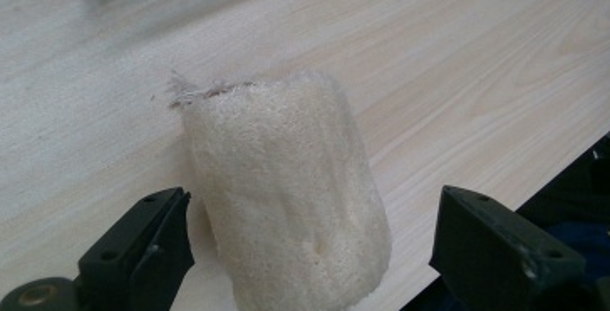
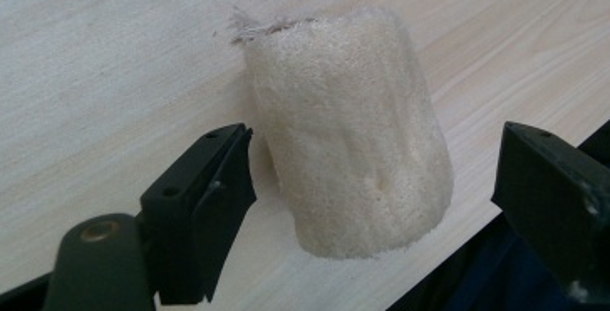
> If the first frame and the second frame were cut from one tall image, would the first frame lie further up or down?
Up.
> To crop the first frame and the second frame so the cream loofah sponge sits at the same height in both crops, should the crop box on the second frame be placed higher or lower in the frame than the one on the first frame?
Higher.
